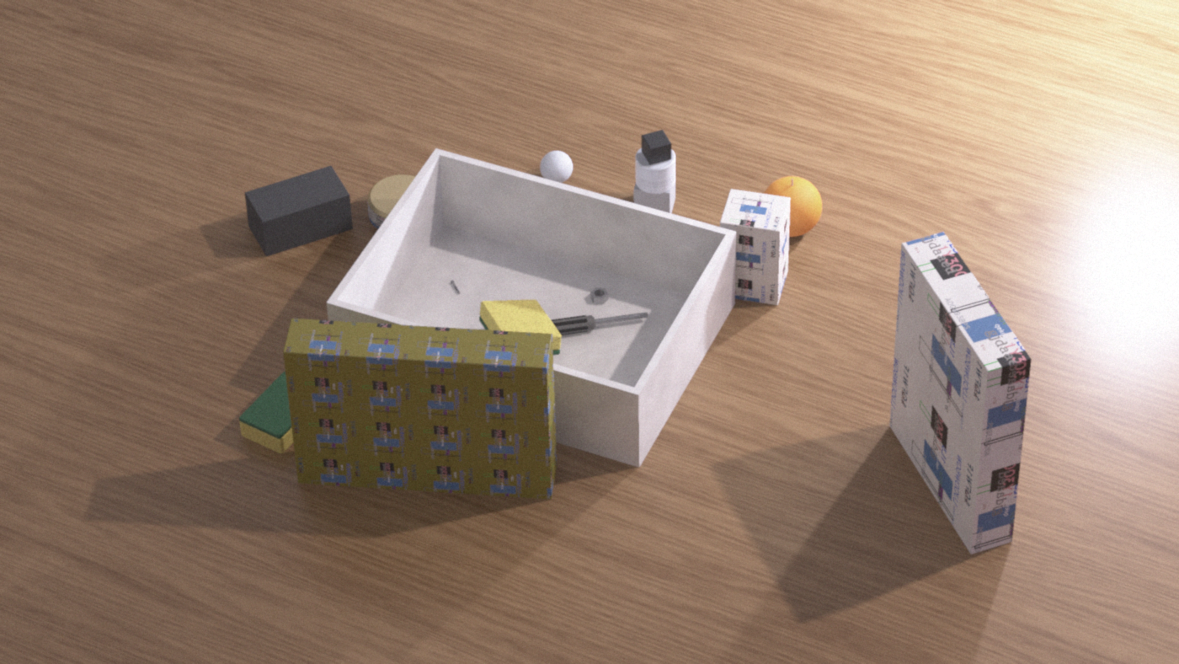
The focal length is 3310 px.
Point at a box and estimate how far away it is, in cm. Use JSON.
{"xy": [759, 243], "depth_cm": 400.3}
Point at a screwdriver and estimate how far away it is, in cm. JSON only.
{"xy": [589, 322], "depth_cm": 402.2}
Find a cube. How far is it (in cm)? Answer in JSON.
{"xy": [656, 147], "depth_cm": 410.8}
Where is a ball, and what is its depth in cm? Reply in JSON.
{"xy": [556, 166], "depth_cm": 420.6}
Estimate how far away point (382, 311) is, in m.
4.061
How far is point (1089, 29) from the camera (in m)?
4.441
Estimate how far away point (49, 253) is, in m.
4.158
